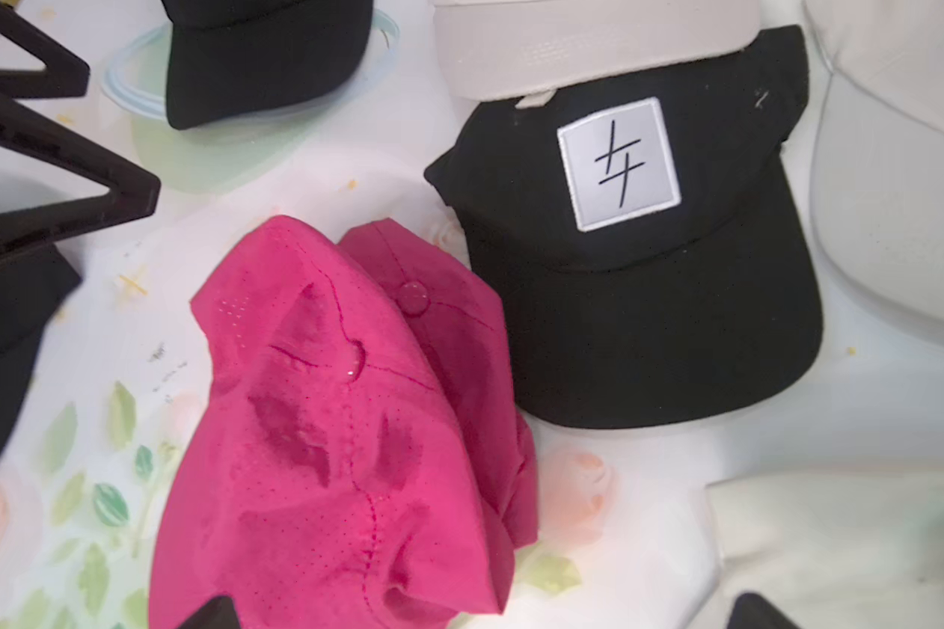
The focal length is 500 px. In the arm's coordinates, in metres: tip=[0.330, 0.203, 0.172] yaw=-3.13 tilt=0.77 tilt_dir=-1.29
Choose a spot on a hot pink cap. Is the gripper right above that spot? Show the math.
Hot pink cap: at (349, 512)
Where the gripper would land: (567, 529)
Error right in the picture ≈ -0.071 m
Error up in the picture ≈ 0.011 m
Picture right, in the arm's axes = (cos(yaw), sin(yaw)) = (cos(-3.13), sin(-3.13)) = (-1.000, -0.012)
Picture up, in the arm's axes = (-sin(yaw), cos(yaw)) = (0.012, -1.000)
Move = error right * picture right + error up * picture up = -0.071 * (-1.000, -0.012) + 0.011 * (0.012, -1.000) = (0.071, -0.010) m
New position = tip + move = (0.330, 0.203) + (0.071, -0.010) = (0.401, 0.193) m
Distance to move = sqrt(0.071^2 + (-0.010)^2) = 0.072 m
Lined up (within 0.02 m)? 0.072 >= 0.02, so no
